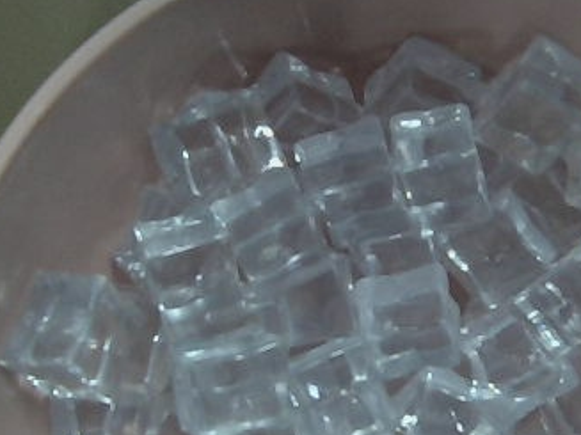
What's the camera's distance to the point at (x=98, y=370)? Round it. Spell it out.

Nineteen centimetres

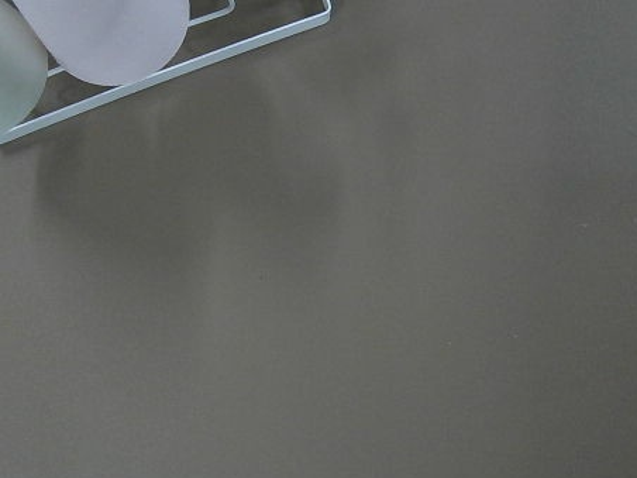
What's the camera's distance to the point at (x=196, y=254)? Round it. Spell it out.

Forty centimetres

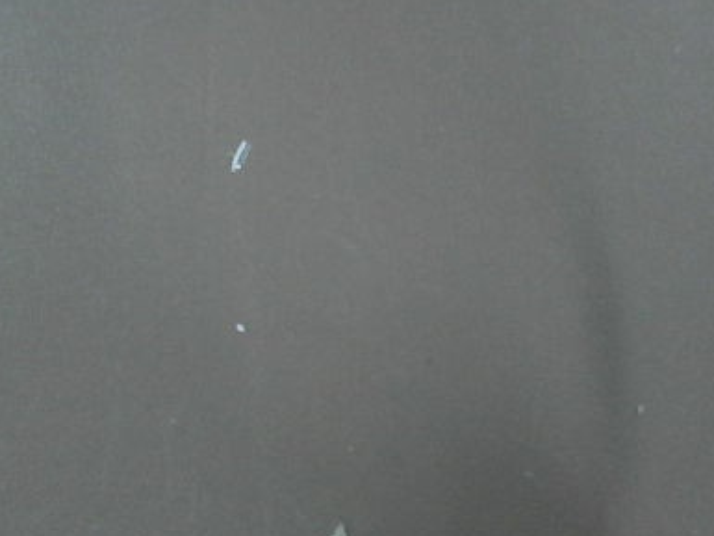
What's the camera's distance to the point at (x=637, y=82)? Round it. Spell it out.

Eighteen centimetres

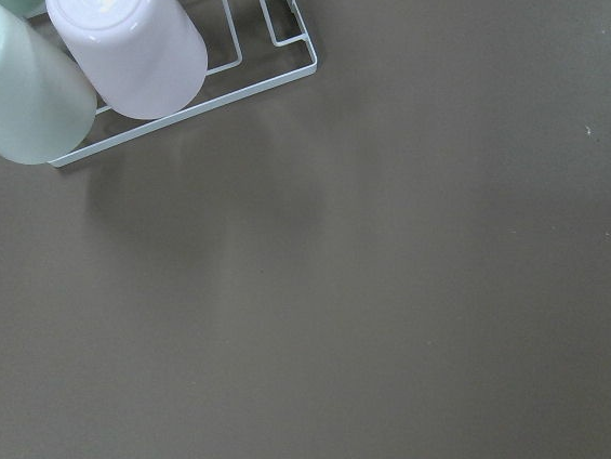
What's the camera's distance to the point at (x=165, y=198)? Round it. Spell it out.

Forty centimetres

